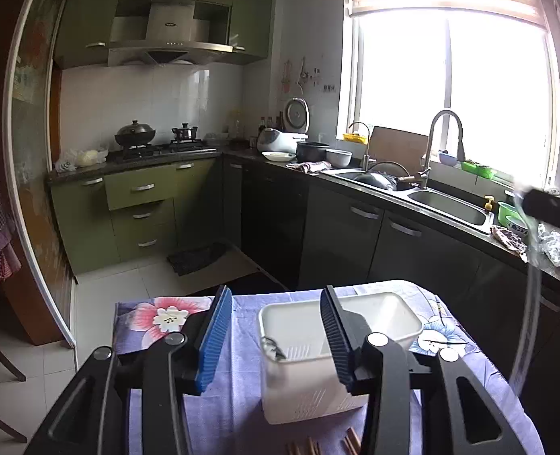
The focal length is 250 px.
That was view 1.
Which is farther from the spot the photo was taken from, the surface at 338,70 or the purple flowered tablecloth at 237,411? the surface at 338,70
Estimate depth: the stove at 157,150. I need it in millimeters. roughly 1666 mm
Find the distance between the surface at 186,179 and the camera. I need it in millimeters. roughly 1630 mm
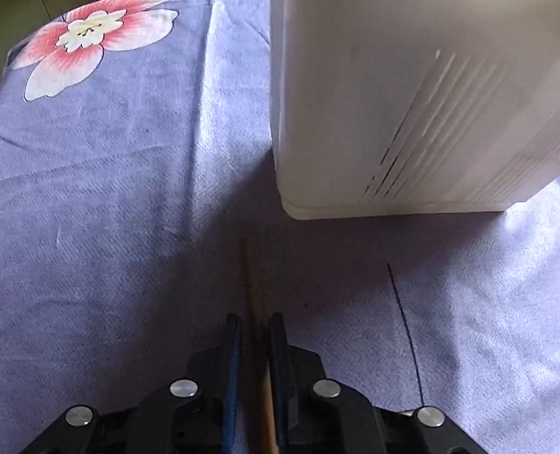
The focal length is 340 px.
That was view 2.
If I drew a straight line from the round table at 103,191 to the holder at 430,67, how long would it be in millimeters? roughly 149 mm
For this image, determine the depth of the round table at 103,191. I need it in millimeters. roughly 150 mm
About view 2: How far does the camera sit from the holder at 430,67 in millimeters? roughly 65 mm
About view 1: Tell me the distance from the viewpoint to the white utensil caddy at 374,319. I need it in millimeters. roughly 231 mm
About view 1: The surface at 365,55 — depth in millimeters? roughly 1386 mm
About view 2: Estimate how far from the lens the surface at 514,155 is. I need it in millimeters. roughly 101 mm
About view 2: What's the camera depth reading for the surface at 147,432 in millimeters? roughly 59 mm
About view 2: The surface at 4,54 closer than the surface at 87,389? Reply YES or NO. NO
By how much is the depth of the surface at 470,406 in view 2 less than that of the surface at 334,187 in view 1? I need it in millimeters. 914 mm
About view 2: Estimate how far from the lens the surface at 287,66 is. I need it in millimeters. roughly 75 mm
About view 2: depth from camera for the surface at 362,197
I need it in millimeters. roughly 130 mm
